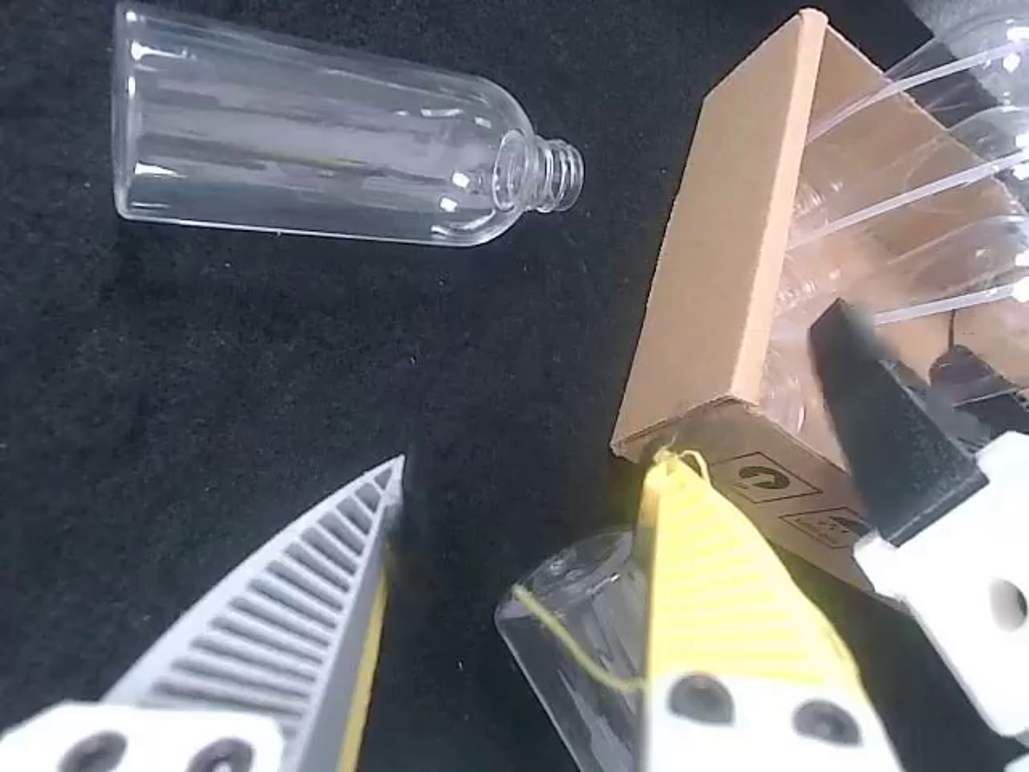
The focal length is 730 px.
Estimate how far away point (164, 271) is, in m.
0.17
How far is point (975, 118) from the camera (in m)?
0.22
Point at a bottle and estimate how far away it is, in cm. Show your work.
Location: (322, 153)
Opposite edges: (111, 109), (578, 151)
Span in pixels = sqrt((578 - 111)^2 + (151 - 109)^2) = 469 px
Actual span ≈ 11.0 cm
Distance = focal length * actual span / span in pixels = 730 * 11.0 / 469 = 17.1 cm
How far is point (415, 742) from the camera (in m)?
0.16
